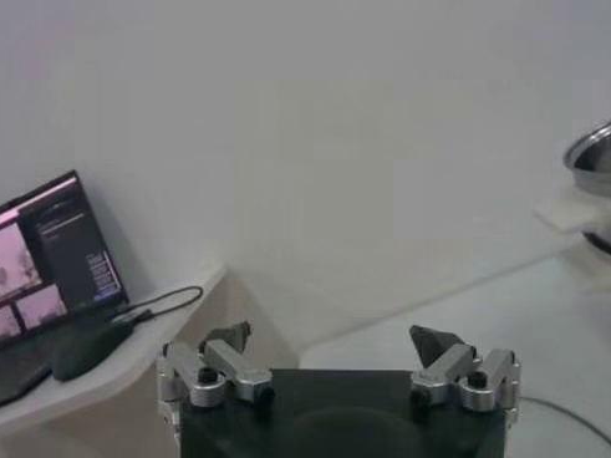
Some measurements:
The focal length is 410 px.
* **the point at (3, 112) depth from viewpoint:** 734 mm
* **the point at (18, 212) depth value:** 745 mm
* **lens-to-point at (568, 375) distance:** 428 mm
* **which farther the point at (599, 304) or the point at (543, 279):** The point at (543, 279)
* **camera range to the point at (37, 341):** 716 mm
